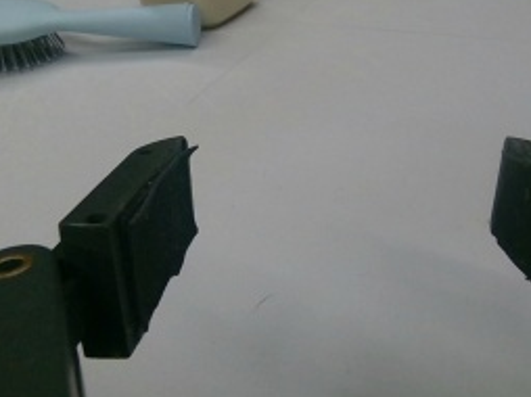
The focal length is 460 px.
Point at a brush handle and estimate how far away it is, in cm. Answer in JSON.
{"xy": [162, 24], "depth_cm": 31.7}
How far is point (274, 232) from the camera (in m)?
0.181
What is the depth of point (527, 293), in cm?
15.0
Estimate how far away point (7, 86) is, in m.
0.309
